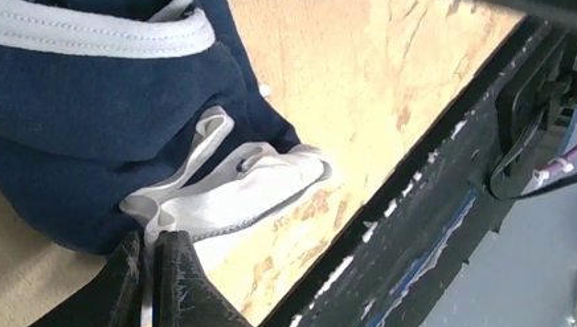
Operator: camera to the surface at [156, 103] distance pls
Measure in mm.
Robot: 133 mm
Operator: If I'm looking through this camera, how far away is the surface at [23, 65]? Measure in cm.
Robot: 10.2 cm
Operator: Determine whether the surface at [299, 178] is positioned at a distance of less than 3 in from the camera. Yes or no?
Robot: No
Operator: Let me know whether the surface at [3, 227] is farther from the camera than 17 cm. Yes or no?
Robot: No
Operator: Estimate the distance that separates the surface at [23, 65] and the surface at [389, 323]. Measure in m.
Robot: 0.279 m
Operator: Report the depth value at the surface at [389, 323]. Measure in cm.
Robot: 33.6 cm
